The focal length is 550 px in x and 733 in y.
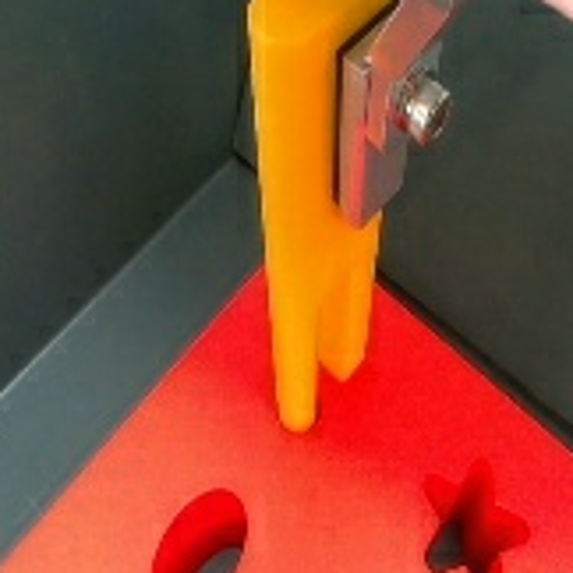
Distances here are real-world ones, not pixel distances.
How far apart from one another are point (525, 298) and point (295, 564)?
147 millimetres

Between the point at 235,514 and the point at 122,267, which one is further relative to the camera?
the point at 122,267

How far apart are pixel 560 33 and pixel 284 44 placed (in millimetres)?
188

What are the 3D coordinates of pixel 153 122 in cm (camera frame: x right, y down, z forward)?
(-7.1, -6.7, 29.9)

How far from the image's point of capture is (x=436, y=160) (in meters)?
0.276

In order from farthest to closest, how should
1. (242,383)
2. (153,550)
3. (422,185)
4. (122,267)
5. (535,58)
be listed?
(122,267)
(422,185)
(535,58)
(242,383)
(153,550)

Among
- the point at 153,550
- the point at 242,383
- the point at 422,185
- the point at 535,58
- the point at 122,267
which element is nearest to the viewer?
the point at 153,550

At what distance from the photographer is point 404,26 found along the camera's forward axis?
107 millimetres

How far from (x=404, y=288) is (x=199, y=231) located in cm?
11.8

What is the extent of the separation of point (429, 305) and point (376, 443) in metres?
0.095

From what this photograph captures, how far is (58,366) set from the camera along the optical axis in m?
0.282

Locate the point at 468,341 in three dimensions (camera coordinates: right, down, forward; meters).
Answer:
(0.092, 0.021, 0.274)

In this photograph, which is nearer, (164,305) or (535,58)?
(535,58)

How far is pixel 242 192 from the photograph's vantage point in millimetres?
332

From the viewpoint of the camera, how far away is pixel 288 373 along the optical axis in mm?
185

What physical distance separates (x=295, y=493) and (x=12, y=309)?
6.30 inches

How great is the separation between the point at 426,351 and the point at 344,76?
0.126 m

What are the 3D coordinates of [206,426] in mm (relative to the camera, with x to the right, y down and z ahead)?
(-30, 39, 211)

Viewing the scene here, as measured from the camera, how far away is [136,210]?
306 millimetres

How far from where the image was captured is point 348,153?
0.128 m

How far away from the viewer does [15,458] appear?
260mm

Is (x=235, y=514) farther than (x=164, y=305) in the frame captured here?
No

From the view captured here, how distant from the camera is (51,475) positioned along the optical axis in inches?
10.08
